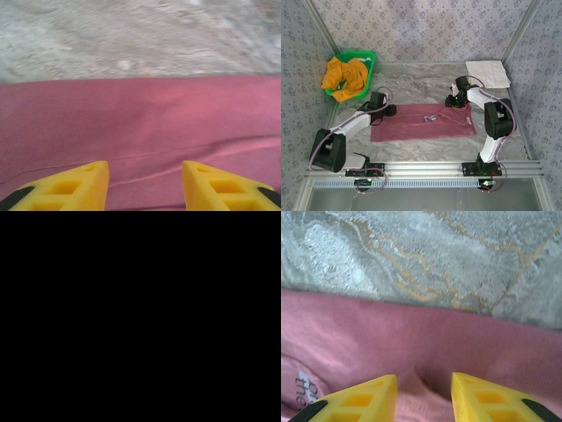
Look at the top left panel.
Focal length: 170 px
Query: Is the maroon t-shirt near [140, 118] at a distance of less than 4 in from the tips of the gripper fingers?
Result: Yes
